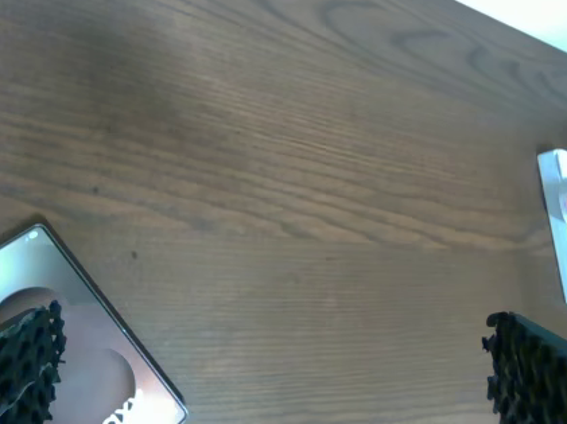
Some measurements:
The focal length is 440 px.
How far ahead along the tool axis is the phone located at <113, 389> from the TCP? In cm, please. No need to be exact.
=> 12cm
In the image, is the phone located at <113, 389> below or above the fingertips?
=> below
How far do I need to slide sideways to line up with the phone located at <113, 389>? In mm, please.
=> 111mm left
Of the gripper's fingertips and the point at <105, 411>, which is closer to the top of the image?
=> the gripper's fingertips
